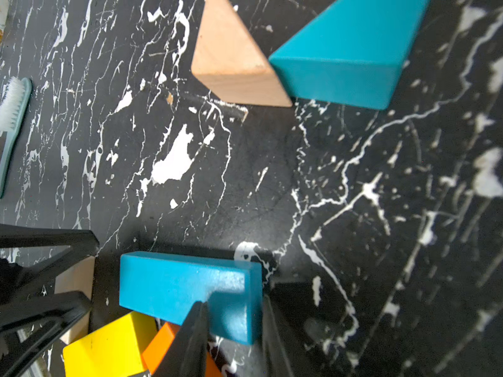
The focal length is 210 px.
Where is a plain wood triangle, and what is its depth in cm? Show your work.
Position in the image: (231, 66)
Opposite edges: (202, 83), (258, 46)
Apparent size = √((258 - 202)² + (83 - 46)²) = 67 px
Physical size ≈ 2.9 cm
Distance from the camera = focal length · physical size / apparent size = 210 · 2.9 / 67 = 9.1 cm
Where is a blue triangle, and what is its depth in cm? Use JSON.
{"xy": [340, 62], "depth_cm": 6.4}
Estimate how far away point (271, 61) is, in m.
0.08
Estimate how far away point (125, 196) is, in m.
0.16
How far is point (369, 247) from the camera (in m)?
0.08
